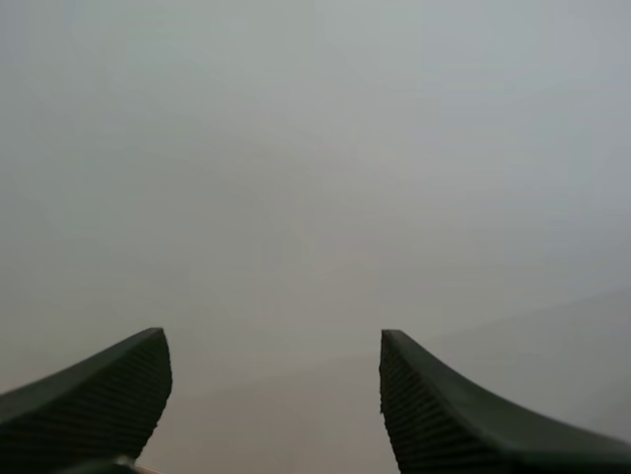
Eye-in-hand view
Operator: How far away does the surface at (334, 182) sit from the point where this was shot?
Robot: 15.3 in
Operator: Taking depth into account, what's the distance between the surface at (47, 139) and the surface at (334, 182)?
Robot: 12.7 in
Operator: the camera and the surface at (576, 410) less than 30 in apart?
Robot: yes
